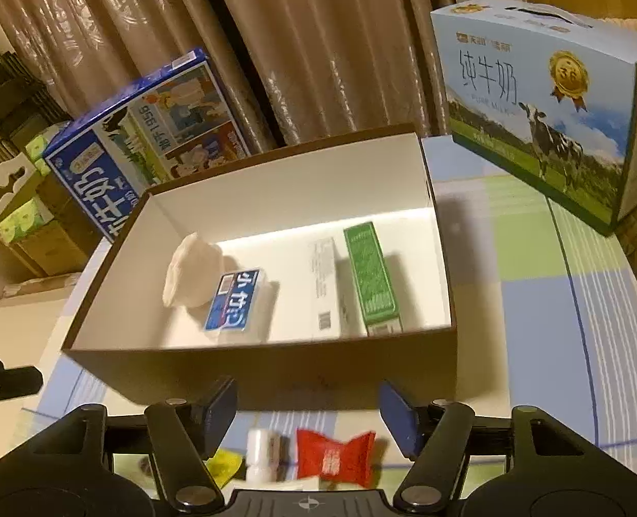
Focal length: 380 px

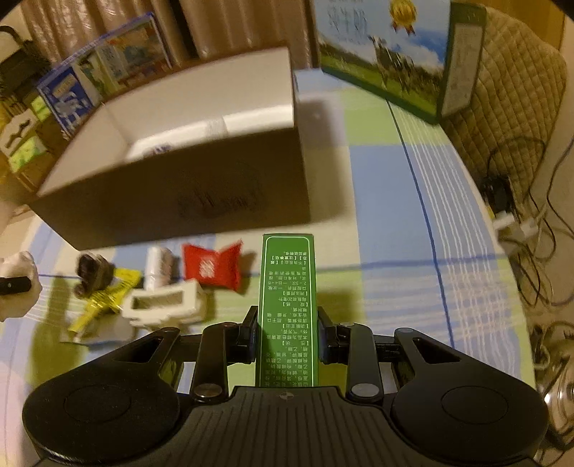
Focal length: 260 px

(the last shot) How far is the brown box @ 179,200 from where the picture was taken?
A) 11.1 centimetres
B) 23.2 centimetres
B) 23.2 centimetres

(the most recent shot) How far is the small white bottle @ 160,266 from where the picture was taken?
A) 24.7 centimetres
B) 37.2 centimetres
A) 24.7 centimetres

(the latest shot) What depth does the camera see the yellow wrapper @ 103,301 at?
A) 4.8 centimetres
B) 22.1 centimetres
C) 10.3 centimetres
B) 22.1 centimetres

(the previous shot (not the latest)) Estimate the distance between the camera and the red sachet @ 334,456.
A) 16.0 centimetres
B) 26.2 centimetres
B) 26.2 centimetres

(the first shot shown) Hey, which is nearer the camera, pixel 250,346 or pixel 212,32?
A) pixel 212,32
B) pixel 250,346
B) pixel 250,346

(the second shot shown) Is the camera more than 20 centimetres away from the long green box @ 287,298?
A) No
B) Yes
A) No

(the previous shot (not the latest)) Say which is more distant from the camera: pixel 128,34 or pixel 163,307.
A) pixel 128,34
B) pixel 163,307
A) pixel 128,34

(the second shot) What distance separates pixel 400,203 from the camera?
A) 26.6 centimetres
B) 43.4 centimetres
A) 26.6 centimetres

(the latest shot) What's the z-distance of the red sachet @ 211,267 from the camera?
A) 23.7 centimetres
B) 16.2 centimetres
A) 23.7 centimetres

